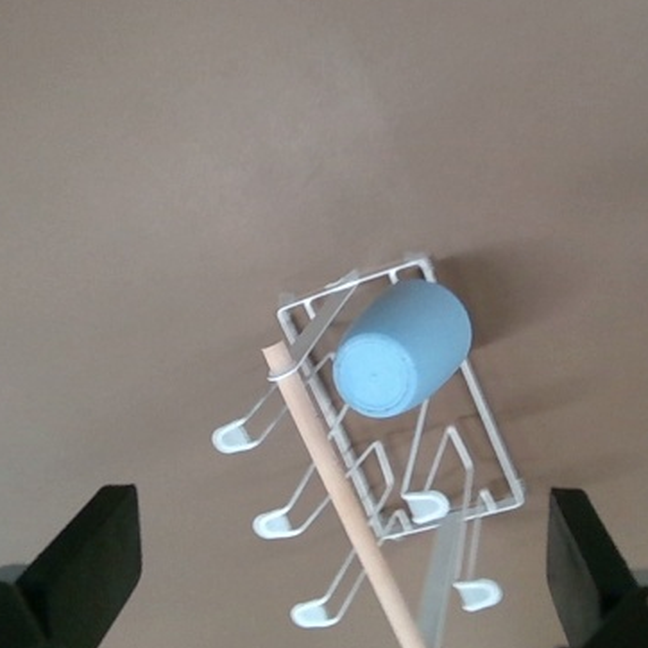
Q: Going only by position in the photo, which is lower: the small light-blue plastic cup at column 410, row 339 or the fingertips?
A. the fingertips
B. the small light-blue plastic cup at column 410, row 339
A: A
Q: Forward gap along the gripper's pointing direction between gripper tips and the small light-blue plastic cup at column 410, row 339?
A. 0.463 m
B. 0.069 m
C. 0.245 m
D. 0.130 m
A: C
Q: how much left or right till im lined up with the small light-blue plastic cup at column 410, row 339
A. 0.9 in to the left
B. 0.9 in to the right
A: B
